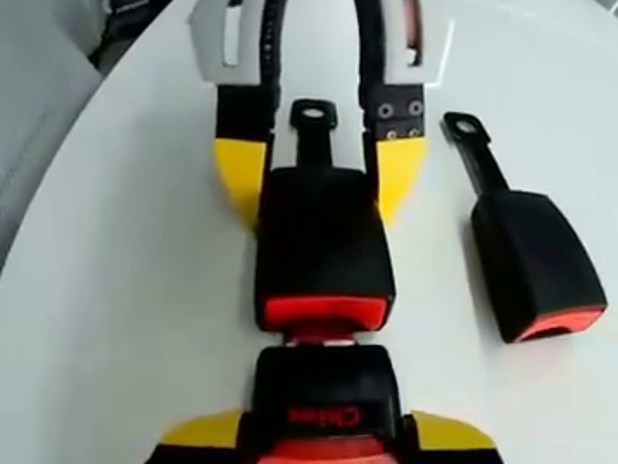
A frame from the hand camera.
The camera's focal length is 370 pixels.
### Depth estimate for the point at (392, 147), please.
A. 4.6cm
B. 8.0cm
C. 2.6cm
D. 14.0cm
D

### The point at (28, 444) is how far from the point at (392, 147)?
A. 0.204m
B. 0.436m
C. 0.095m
A

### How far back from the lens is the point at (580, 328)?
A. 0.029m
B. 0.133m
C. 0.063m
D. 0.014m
B

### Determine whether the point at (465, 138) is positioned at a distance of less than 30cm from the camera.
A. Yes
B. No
A

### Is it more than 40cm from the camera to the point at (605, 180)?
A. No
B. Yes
A

